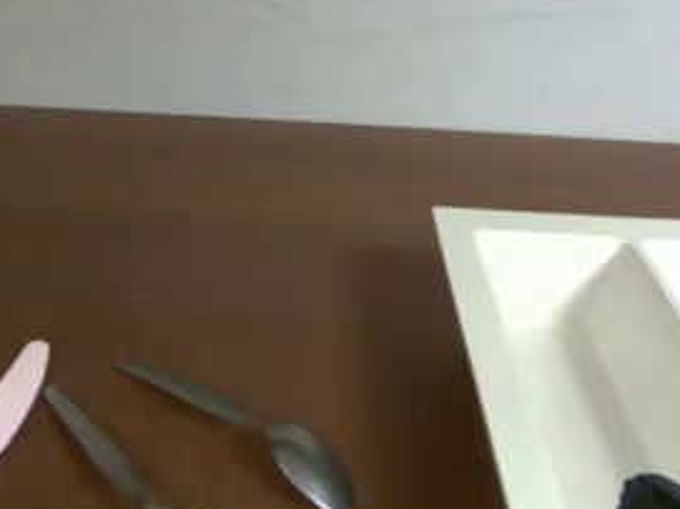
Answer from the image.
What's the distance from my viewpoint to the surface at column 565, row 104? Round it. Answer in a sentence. From the viewpoint of this photo, the surface at column 565, row 104 is 24 in away.
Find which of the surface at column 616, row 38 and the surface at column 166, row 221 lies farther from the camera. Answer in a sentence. Of the surface at column 616, row 38 and the surface at column 166, row 221, the more remote from the camera is the surface at column 616, row 38.
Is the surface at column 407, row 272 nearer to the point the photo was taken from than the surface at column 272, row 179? yes
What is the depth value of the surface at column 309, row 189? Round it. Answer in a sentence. The surface at column 309, row 189 appears at a camera distance of 21 in.
